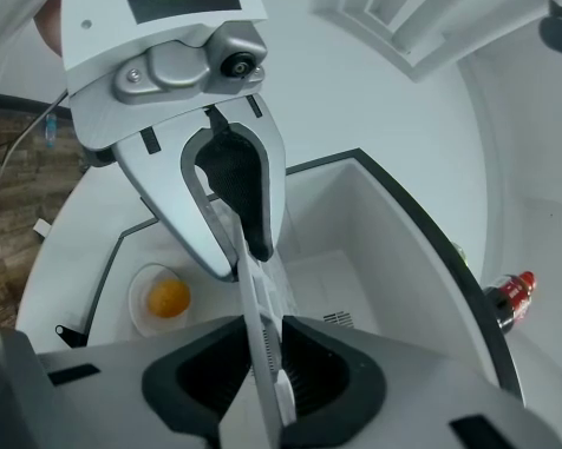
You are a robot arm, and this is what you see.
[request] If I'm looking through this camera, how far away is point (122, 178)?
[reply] The range from the camera to point (122, 178) is 32.3 cm.
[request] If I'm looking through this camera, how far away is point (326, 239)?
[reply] The range from the camera to point (326, 239) is 34.4 cm.
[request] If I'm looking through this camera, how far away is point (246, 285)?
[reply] The range from the camera to point (246, 285) is 11.0 cm.
